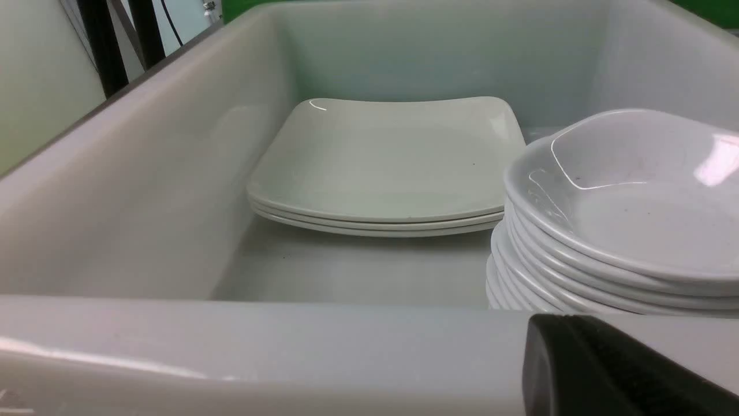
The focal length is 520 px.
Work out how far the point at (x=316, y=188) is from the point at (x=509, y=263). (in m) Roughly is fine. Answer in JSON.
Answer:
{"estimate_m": 0.25}
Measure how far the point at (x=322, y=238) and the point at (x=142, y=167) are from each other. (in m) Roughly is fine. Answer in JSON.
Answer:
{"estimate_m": 0.16}
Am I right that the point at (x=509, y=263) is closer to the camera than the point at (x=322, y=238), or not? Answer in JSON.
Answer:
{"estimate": true}
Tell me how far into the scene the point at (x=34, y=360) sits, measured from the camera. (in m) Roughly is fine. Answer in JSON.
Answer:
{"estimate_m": 0.15}
